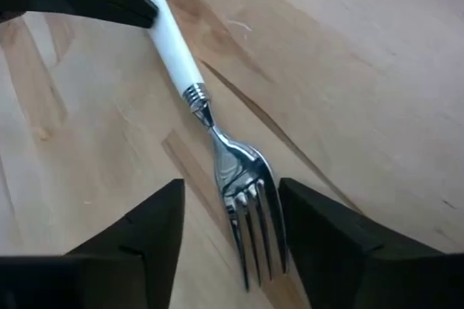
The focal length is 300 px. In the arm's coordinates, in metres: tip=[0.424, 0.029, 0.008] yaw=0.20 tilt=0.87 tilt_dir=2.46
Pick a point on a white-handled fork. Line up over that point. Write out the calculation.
White-handled fork: pixel (193, 85)
Where the gripper would land: (252, 195)
Offset right in the image ≈ -0.025 m
Offset up in the image ≈ 0.051 m
Image right, in the arm's axes = (cos(yaw), sin(yaw)) = (cos(0.20), sin(0.20)) = (0.980, 0.199)
Image up, in the arm's axes = (-sin(yaw), cos(yaw)) = (-0.199, 0.980)
Move = offset right * image right + offset up * image up = -0.025 * (0.980, 0.199) + 0.051 * (-0.199, 0.980) = (-0.035, 0.045) m
New position = tip + move = (0.424, 0.029) + (-0.035, 0.045) = (0.389, 0.074) m
Length of the move = sqrt((-0.035)^2 + 0.045^2) = 0.057 m
Lined up to begin with (within 0.02 m)? 0.057 >= 0.02, so no
